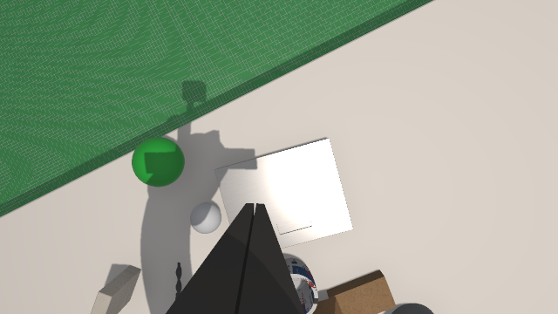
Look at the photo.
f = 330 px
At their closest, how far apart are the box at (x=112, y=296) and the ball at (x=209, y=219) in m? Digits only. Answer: 0.108
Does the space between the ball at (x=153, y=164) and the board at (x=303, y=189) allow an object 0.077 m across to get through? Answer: no
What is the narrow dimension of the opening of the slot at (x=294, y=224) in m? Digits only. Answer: 0.017
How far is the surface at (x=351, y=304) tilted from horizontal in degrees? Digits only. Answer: 0
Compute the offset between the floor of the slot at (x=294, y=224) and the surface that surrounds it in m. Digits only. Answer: 0.003
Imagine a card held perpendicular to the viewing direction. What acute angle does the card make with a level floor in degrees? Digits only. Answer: 3
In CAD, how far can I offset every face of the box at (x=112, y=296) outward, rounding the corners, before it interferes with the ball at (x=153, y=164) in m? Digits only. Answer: 0.131
